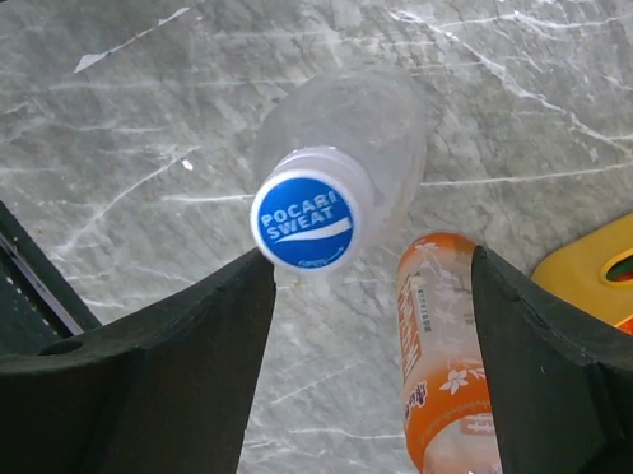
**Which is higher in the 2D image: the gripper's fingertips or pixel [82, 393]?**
The gripper's fingertips are higher in the 2D image.

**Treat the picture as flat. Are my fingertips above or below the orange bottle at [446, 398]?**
In the picture, the fingertips are above the orange bottle at [446, 398].

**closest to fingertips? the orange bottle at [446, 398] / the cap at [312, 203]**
The cap is closer.

